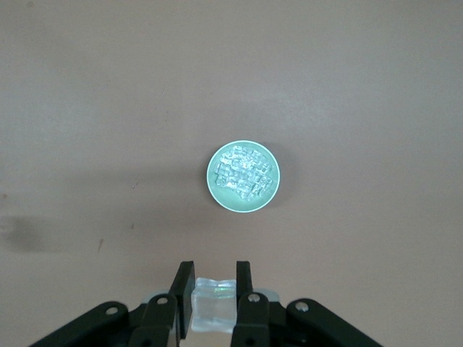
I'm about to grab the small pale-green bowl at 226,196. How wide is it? approx. 137 mm
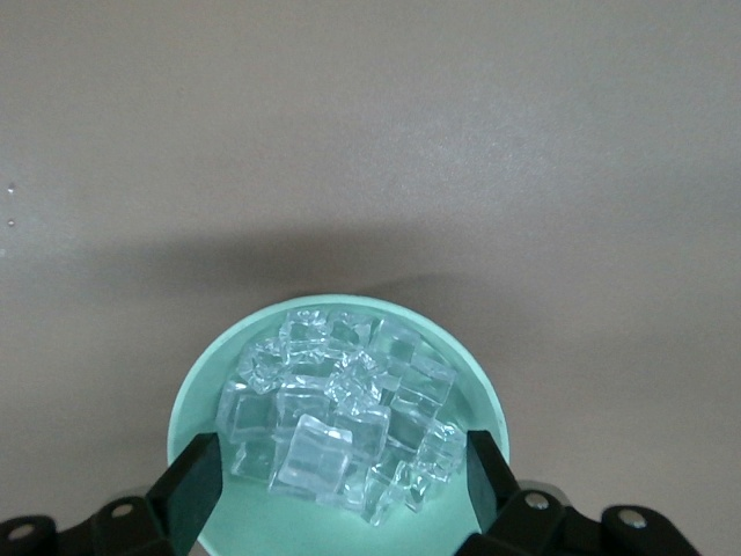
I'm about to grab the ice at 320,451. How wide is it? approx. 28 mm
